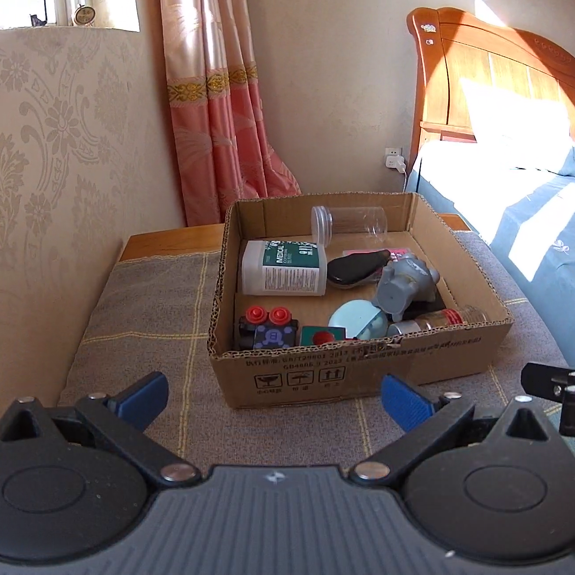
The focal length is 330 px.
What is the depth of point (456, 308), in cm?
32.0
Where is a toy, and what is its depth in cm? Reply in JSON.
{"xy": [407, 280], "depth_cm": 27.8}
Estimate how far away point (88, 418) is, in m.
0.08
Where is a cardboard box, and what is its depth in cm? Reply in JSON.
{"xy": [339, 370], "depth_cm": 24.0}
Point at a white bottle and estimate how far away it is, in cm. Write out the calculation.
Pixel: (274, 266)
Endpoints: (242, 267), (326, 268)
Size in pixels = sqrt((326 - 242)^2 + (268 - 267)^2) = 84 px
True size ≈ 8.1 cm
Distance = focal length * true size / size in pixels = 330 * 8.1 / 84 = 31.8 cm
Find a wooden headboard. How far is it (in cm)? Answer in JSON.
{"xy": [456, 47], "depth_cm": 91.7}
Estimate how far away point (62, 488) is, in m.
0.05
